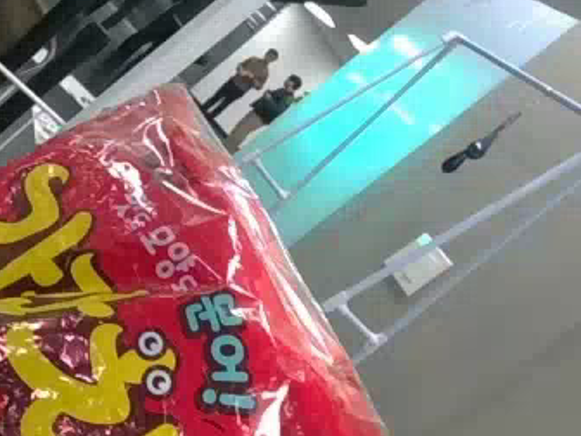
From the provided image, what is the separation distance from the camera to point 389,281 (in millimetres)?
1563

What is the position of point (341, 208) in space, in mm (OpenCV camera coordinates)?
(129, -23, 1790)

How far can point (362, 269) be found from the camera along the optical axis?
5.324 ft

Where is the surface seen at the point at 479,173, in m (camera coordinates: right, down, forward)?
(0.429, -0.100, 1.602)

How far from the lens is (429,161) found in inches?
67.56

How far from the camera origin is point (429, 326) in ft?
4.671

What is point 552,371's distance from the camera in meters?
1.309

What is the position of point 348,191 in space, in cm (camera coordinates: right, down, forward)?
(15.1, -7.0, 184.4)

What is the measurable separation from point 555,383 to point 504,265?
0.247 metres

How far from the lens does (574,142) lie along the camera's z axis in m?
1.507

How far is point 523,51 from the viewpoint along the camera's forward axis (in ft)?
6.011

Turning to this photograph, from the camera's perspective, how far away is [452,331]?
1.389 m

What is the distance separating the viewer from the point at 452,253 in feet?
4.951

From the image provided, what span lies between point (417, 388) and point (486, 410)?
0.134 metres
